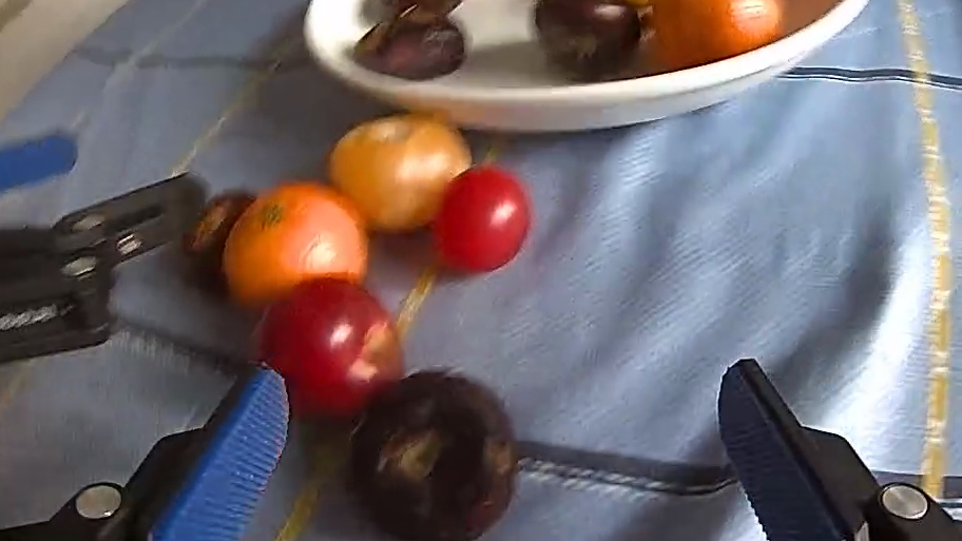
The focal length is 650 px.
**If this photo were cropped to just its left half, would most of the large orange at <299, 233> survive the crop?**
yes

**If the cherry tomato at <480, 228> should be pushed away from the large orange at <299, 233>, do the fingers go on its left or right side in the camera image?**
left

